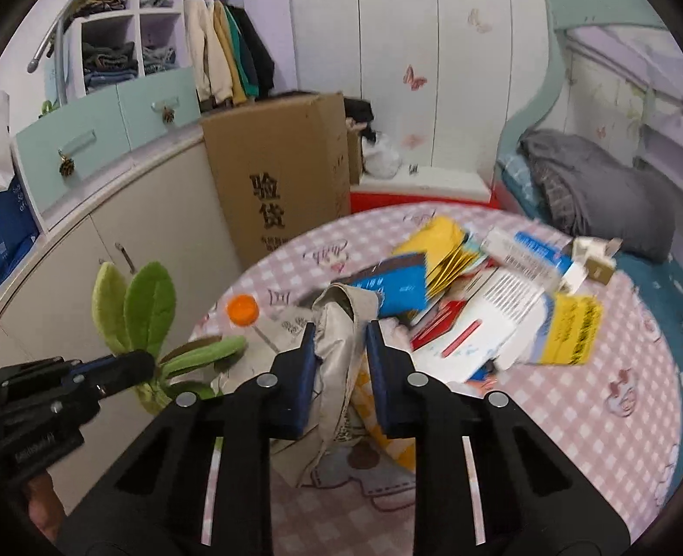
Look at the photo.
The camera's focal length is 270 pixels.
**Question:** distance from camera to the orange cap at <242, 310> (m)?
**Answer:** ~0.237 meters.

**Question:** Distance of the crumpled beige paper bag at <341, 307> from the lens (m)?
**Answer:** ~0.127 meters.

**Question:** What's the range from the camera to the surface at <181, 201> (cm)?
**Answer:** ~76.1 centimeters.

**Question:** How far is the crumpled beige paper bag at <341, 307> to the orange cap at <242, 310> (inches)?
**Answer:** ~5.7 inches.

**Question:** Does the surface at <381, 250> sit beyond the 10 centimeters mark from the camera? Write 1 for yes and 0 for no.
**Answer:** 1

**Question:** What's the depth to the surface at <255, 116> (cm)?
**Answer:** ~67.7 centimeters.

